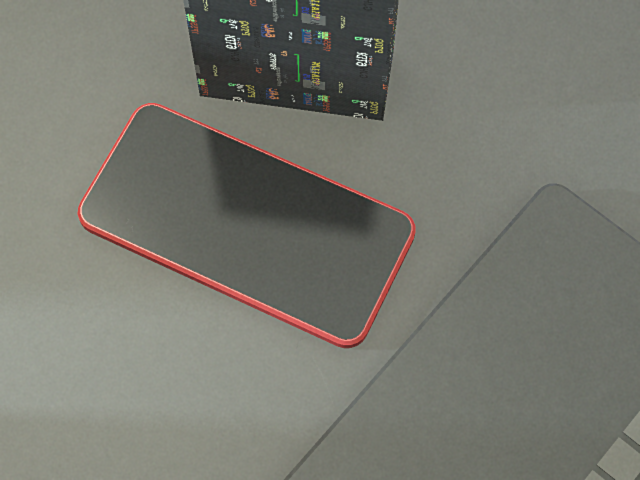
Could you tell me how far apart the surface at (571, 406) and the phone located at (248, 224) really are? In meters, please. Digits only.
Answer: 0.168
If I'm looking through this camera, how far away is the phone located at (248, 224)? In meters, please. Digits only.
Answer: 0.646
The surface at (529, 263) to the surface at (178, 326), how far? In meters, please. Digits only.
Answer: 0.163
